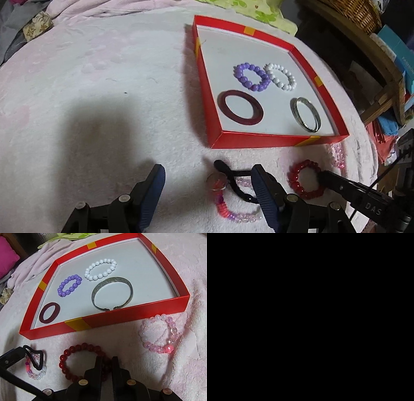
Operator: Which is at a greater distance from the camera, point (48,377) or point (16,296)?
A. point (16,296)
B. point (48,377)
Robot: A.
Operator: How far does the silver cuff at (112,295) lie from the point of view of this shot?
A. 26.7 cm
B. 17.1 cm
Robot: B.
Operator: What distance is there between point (48,377) and the red tray at (141,311)?
A. 8.0 cm
B. 15.5 cm
Robot: B.
Operator: Is it the red tray at (141,311) or point (166,249) that's closer to the camera?
A. point (166,249)
B. the red tray at (141,311)
Robot: B.
